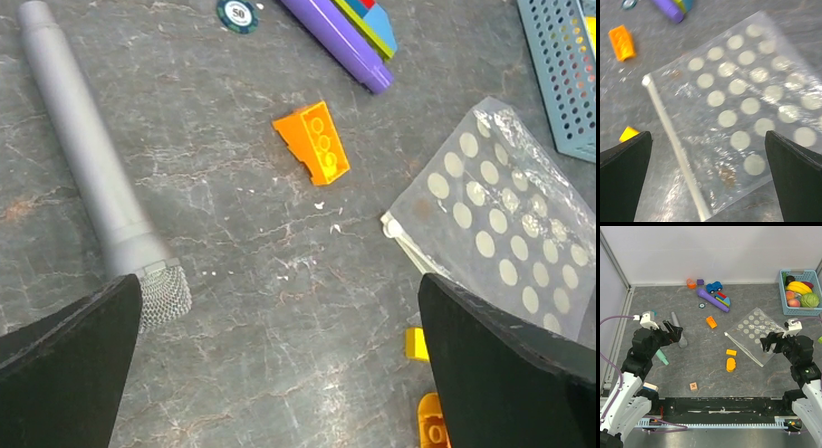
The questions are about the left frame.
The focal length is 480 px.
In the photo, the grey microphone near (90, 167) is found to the left of the gripper.
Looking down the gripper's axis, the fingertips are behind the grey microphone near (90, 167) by 5.5 in.
